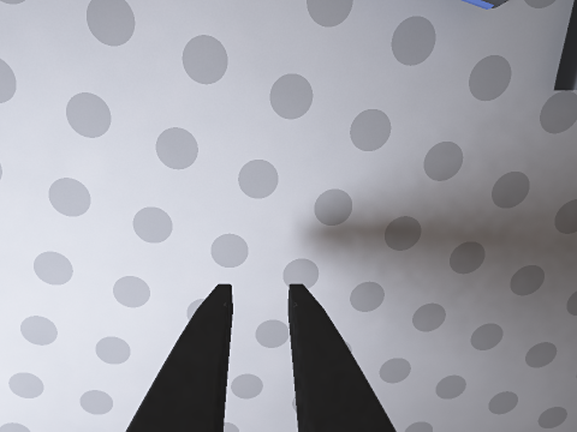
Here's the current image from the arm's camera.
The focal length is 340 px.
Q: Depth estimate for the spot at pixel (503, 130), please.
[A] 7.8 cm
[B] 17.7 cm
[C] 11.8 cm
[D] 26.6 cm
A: [B] 17.7 cm
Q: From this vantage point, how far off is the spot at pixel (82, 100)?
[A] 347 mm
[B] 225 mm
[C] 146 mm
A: [C] 146 mm
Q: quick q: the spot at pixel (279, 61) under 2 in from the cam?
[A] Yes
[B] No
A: [B] No
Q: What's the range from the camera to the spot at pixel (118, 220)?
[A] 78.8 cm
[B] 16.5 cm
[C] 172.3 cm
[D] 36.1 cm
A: [B] 16.5 cm
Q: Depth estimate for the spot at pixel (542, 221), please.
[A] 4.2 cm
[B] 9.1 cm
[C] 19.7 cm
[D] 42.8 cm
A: [C] 19.7 cm
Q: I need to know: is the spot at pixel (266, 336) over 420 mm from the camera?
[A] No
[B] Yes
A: [A] No
